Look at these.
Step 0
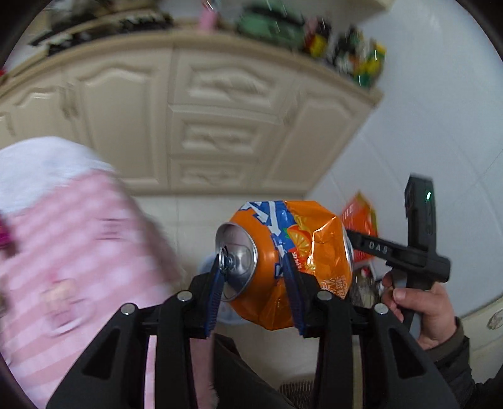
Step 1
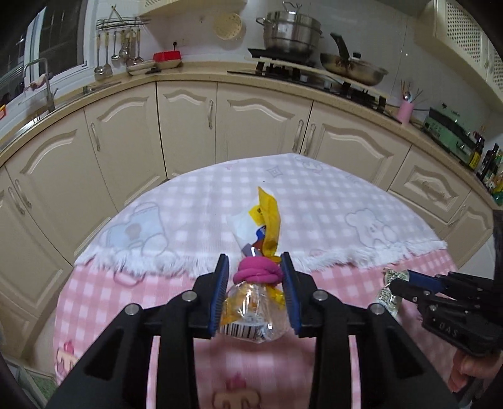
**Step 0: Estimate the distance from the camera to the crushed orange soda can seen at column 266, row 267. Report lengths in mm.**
105

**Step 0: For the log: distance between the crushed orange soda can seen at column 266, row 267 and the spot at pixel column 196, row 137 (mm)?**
694

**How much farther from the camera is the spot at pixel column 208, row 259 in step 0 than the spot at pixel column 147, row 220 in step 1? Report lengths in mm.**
402

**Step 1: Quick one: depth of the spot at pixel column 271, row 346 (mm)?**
126

